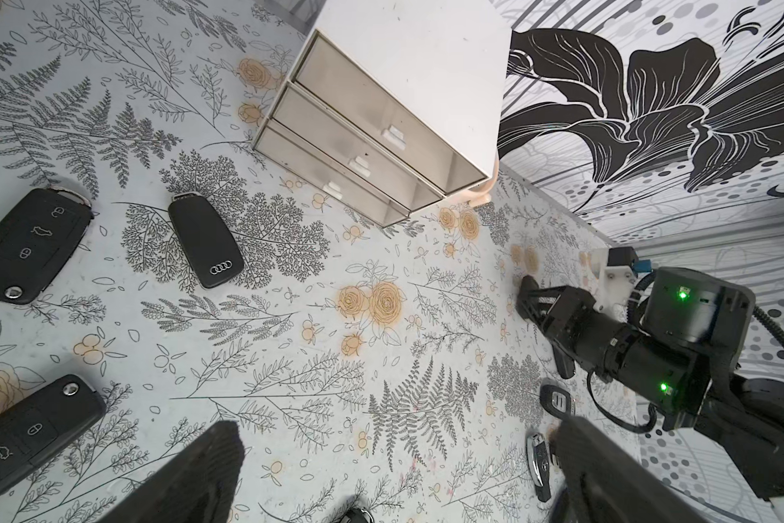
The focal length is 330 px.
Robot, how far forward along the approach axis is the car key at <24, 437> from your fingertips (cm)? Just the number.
5.3
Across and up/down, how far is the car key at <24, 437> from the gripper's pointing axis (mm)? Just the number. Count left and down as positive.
[+200, +79]
